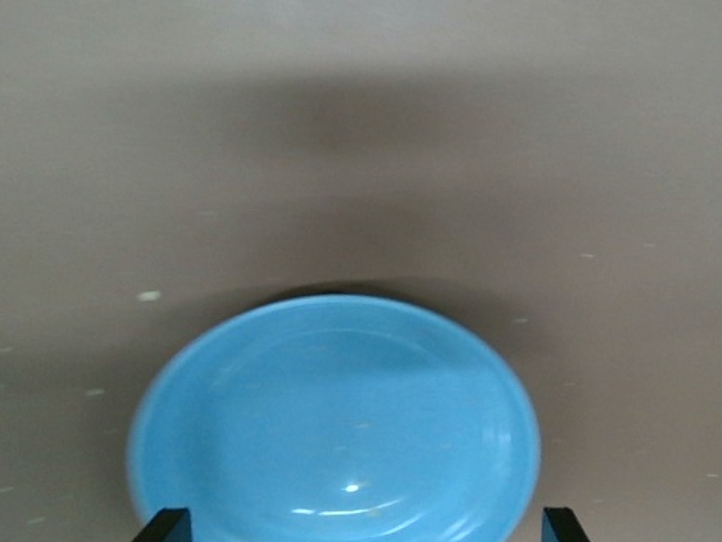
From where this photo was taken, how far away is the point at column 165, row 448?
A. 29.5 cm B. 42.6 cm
A. 29.5 cm

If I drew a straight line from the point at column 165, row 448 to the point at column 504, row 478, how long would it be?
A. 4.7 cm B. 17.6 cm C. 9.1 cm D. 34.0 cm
B. 17.6 cm

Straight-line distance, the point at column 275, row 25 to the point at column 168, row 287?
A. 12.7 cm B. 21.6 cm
A. 12.7 cm

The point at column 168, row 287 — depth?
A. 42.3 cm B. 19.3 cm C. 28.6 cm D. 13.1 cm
C. 28.6 cm

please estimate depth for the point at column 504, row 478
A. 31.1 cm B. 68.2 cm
A. 31.1 cm

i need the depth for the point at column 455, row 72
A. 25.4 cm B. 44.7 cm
A. 25.4 cm

